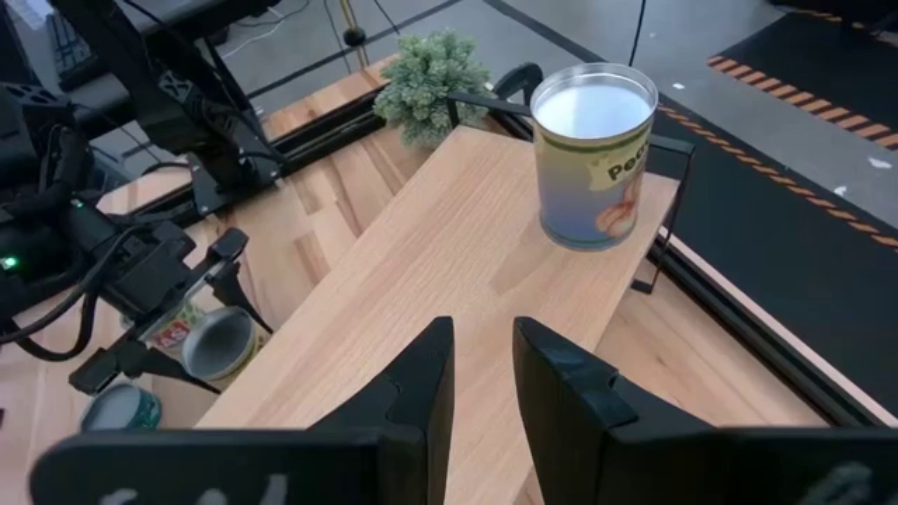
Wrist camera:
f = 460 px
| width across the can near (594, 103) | 6 cm |
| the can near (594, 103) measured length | 12 cm |
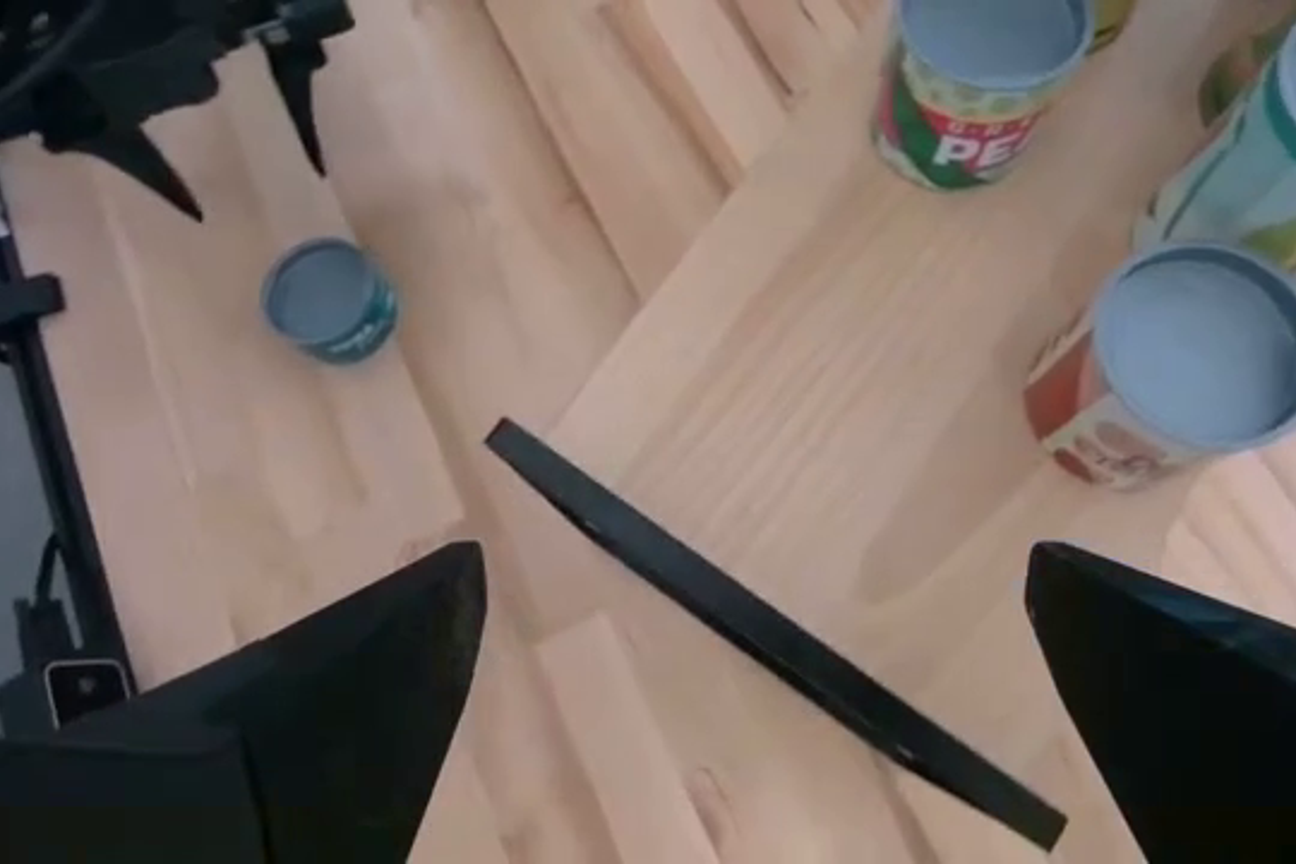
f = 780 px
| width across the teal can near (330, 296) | 7 cm |
